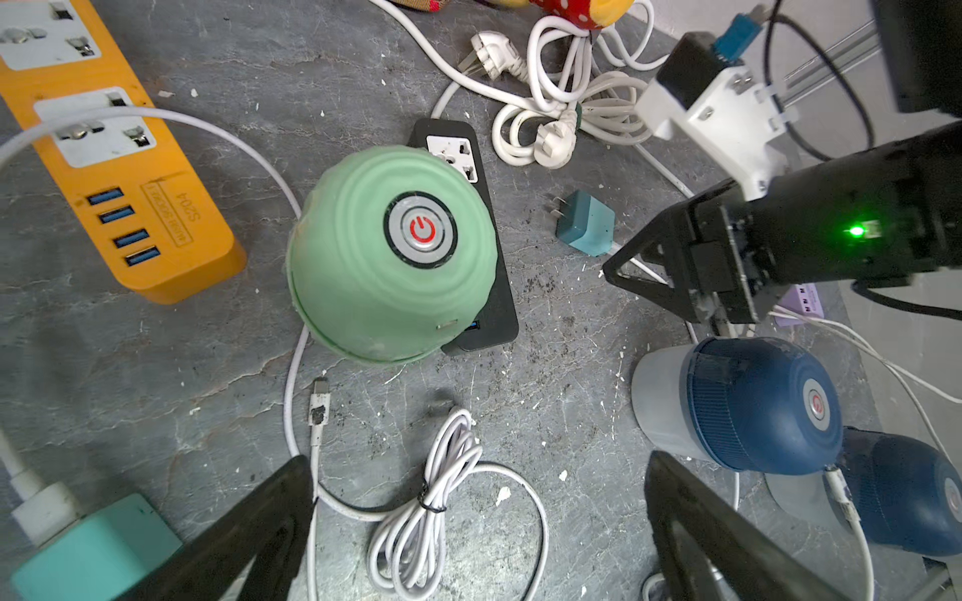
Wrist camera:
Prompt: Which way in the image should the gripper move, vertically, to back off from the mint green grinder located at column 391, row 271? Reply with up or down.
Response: Down.

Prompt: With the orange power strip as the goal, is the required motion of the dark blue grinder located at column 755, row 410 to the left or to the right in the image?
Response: Left.

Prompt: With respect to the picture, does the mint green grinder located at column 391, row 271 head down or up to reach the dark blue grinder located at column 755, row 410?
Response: Down.

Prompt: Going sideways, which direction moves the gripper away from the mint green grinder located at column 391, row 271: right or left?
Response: Right.

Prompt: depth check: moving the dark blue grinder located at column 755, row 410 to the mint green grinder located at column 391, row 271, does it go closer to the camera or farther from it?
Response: Closer.

